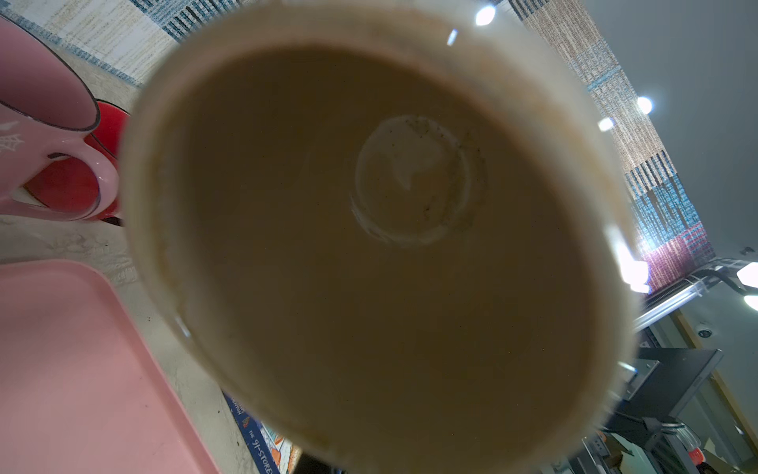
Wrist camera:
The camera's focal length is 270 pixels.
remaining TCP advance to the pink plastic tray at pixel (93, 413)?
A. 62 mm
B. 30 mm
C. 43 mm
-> A
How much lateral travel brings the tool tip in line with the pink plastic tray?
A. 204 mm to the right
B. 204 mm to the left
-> B
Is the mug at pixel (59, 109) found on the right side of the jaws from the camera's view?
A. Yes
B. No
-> B
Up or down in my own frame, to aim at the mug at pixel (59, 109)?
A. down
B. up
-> B
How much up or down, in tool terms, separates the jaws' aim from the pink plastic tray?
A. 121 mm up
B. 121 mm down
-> B
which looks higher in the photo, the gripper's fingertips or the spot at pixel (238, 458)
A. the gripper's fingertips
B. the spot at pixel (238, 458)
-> A
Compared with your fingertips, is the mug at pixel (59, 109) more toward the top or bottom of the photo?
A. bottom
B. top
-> B
